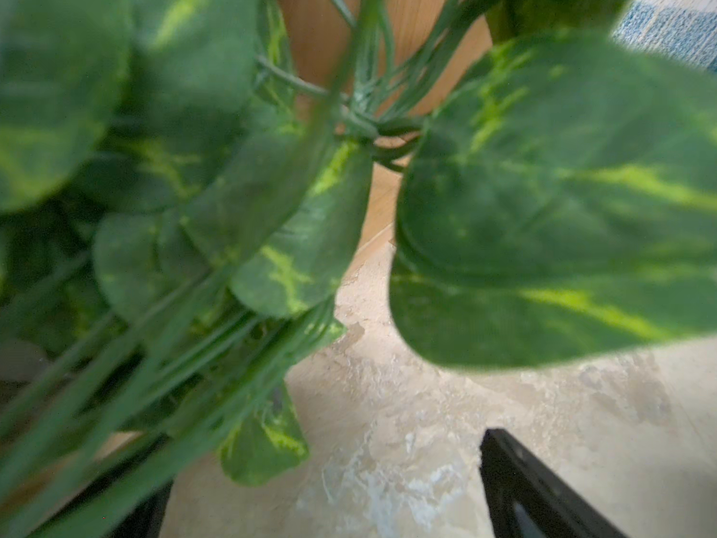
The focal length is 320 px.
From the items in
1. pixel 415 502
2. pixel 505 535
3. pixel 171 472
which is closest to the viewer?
pixel 171 472

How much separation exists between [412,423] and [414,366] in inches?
1.15

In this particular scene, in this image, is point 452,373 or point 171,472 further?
point 452,373

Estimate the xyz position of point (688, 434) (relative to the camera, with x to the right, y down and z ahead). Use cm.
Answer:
(17.8, 8.4, 19.3)

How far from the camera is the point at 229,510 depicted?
0.442 ft

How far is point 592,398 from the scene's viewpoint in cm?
19.6

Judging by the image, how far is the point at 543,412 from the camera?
0.610 ft

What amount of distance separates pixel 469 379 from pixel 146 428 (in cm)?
16.8

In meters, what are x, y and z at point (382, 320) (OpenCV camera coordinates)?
(0.014, 0.030, 0.202)

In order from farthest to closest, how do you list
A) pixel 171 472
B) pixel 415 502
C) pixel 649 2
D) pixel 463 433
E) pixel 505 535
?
pixel 649 2
pixel 463 433
pixel 415 502
pixel 505 535
pixel 171 472

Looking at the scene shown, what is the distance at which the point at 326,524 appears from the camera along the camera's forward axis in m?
0.139

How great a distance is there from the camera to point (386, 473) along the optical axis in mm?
154

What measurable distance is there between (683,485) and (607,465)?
0.036m

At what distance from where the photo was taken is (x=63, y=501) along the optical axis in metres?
0.052

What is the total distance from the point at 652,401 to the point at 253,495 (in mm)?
223

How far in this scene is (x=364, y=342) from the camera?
0.628 feet

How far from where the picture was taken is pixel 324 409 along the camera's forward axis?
166 mm

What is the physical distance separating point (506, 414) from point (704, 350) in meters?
0.153

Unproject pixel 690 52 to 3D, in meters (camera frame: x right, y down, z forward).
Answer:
(0.356, -0.218, 0.374)

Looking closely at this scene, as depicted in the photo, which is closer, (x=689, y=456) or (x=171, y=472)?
(x=171, y=472)

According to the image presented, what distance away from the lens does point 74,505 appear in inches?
2.31

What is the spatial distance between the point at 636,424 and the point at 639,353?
0.160 feet

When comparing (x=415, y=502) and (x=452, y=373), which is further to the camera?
(x=452, y=373)
